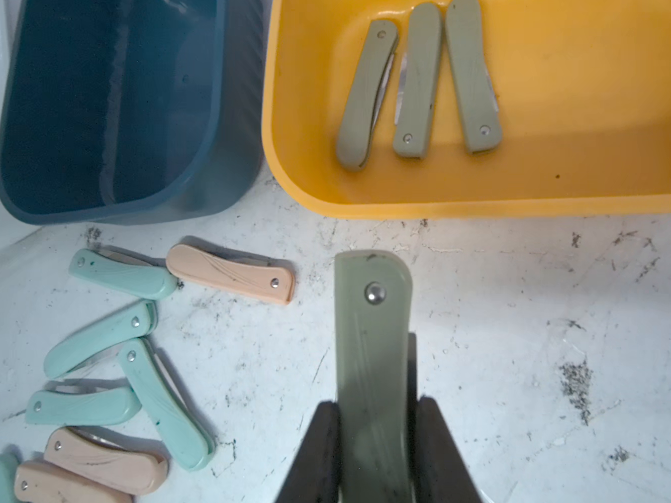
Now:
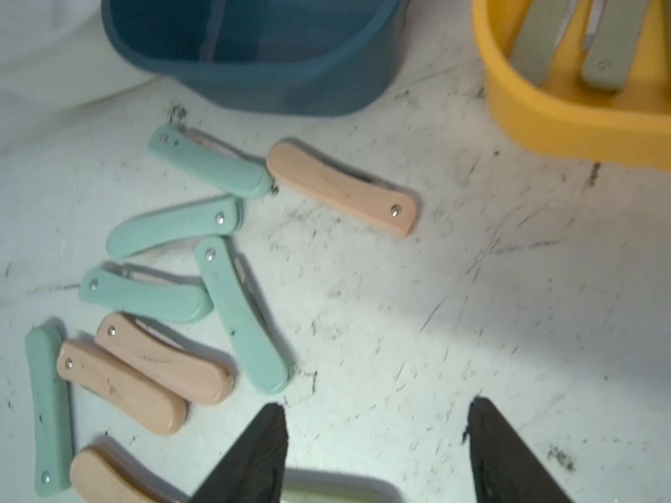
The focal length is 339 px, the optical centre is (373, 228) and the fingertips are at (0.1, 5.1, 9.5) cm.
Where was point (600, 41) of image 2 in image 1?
[402, 118]
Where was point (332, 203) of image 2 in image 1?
[225, 288]
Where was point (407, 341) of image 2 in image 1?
[304, 394]
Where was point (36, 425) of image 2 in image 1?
out of view
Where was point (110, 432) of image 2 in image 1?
out of view
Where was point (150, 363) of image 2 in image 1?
[92, 468]
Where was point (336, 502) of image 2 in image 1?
out of view
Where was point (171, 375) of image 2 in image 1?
[111, 474]
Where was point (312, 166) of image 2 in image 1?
[203, 260]
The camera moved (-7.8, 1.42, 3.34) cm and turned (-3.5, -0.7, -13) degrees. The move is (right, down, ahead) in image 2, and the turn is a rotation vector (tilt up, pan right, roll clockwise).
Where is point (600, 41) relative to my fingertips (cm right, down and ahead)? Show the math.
In image 1: (402, 118)
Lens distortion: small
With the camera's turn undone = (402, 118) rotated by (3.5, 0.7, 13) degrees = (434, 105)
Parallax in x = 434 - 600 = -166 px
Pixels from centre = 434 - 373 = 61 px
Depth = (focal length × move right - pixels from centre × move ahead) / parallax = (339 × (-7.8) - 61 × 3.34) / (-166) = (-2644.2 - 203.74) / (-166) = -2847.94 / (-166) = 17.2 cm
Right of the camera ≈ 11.6 cm
Down from the camera ≈ -8.9 cm
From the fingertips = (right, down, depth) - fingertips = (11.6, -8.9, 17.2) - (0.1, 5.1, 9.5) = (11.5, -14.0, 7.7) cm
Between the fingers? no
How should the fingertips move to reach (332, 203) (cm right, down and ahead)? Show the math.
In image 1: (225, 288)
Lens distortion: small
With the camera's turn undone = (225, 288) rotated by (3.5, 0.7, 13) degrees = (223, 233)
Parallax in x = 223 - 332 = -109 px
Pixels from centre = 223 - 373 = -150 px
Depth = (focal length × move right - pixels from centre × move ahead) / parallax = (339 × (-7.8) - (-150) × 3.34) / (-109) = (-2644.2 - (-501)) / (-109) = -2143.2 / (-109) = 19.7 cm
Right of the camera ≈ -2.3 cm
Down from the camera ≈ -1.3 cm
From the fingertips = (right, down, depth) - fingertips = (-2.3, -1.3, 19.7) - (0.1, 5.1, 9.5) = (-2.4, -6.4, 10.2) cm
Between the fingers? no
